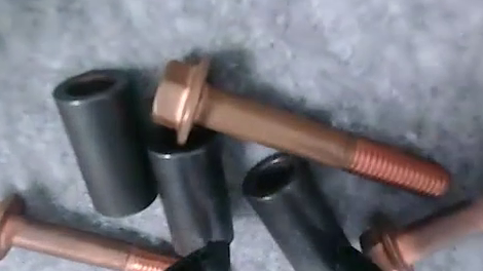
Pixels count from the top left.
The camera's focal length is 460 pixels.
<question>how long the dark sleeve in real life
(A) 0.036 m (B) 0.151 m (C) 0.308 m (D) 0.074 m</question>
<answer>(A)</answer>
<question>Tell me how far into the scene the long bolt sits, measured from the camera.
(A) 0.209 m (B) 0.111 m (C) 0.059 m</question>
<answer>(B)</answer>
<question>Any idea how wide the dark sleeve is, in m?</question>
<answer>0.017 m</answer>
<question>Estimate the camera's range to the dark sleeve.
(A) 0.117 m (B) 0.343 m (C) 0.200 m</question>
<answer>(A)</answer>
